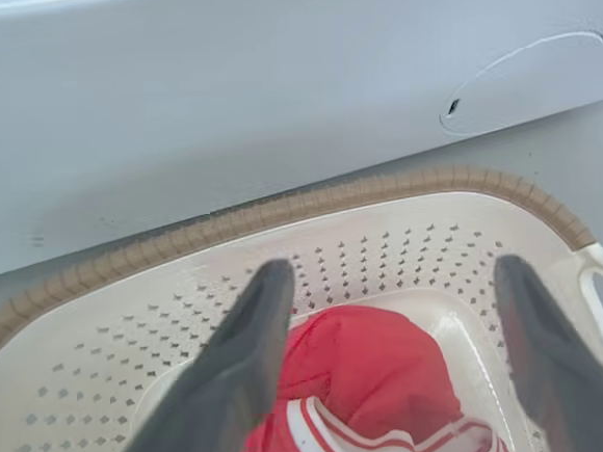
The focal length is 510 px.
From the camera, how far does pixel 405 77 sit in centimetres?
27.8

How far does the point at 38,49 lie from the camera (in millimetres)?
215

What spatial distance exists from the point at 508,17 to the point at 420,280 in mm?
173

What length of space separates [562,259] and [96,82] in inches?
9.30

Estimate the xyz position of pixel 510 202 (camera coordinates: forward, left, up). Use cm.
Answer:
(25.3, -10.7, 1.3)

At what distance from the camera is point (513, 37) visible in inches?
10.27

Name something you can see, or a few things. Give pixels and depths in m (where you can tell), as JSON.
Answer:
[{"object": "red striped garment", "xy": [368, 444]}, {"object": "basket", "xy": [243, 224], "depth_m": 0.254}]

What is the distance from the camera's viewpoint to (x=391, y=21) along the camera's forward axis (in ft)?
0.762

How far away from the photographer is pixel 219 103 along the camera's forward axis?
0.270 metres

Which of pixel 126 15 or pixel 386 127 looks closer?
pixel 126 15

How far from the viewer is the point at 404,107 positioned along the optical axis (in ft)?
1.015

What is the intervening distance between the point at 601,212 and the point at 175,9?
1.098 feet

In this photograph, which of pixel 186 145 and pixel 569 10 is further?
pixel 186 145

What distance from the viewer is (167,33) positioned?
0.217m

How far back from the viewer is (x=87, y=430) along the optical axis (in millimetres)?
285

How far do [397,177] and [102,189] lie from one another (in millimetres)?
181

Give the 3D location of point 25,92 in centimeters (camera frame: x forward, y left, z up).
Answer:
(23.7, 11.1, 5.4)

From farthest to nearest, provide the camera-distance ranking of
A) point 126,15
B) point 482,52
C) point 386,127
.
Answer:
point 386,127, point 482,52, point 126,15
